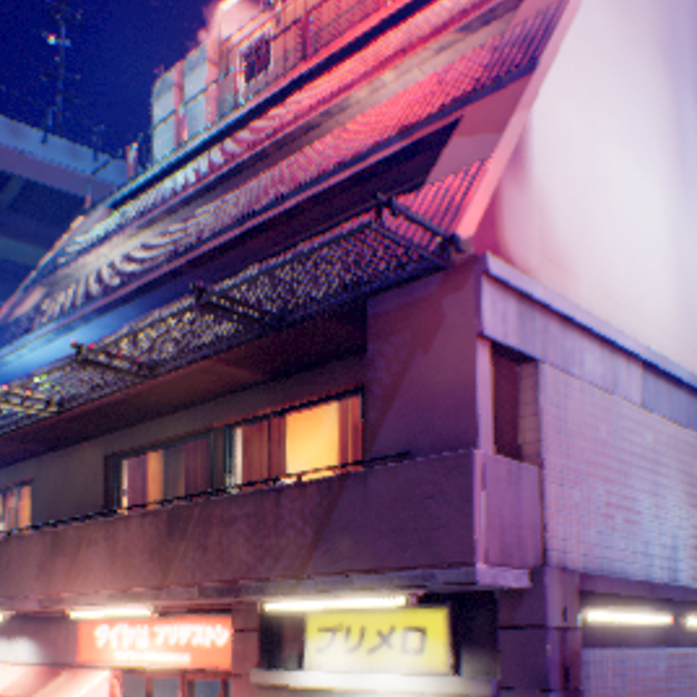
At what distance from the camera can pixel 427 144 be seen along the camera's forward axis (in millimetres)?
12083

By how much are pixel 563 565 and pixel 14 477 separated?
1203cm

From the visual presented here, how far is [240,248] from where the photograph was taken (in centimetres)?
1506

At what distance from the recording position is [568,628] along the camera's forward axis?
26.4ft

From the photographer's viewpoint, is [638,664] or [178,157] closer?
[638,664]

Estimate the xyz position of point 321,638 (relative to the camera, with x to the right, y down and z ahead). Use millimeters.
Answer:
(-329, 3453, 9404)

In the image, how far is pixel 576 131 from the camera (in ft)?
35.1

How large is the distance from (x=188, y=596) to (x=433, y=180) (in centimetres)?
575

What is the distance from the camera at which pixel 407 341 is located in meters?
8.68

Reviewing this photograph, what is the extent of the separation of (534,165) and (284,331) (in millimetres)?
3178

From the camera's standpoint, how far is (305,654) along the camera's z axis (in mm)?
9501

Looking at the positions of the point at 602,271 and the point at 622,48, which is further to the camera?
the point at 622,48

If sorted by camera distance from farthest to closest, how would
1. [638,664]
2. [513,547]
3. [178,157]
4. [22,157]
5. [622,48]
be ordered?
[22,157], [178,157], [622,48], [638,664], [513,547]

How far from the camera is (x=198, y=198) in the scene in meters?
19.4

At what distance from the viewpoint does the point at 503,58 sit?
12057 mm

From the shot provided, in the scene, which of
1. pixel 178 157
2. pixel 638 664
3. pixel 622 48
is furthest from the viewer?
pixel 178 157

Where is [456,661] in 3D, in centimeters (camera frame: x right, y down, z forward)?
(111, 326, 826)

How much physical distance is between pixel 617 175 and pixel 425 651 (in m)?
6.50

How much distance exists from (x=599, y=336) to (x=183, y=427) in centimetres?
627

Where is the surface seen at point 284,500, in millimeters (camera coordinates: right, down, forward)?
(-727, 1726, 9088)

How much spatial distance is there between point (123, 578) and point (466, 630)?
4936 mm

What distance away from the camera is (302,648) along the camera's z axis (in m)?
9.77
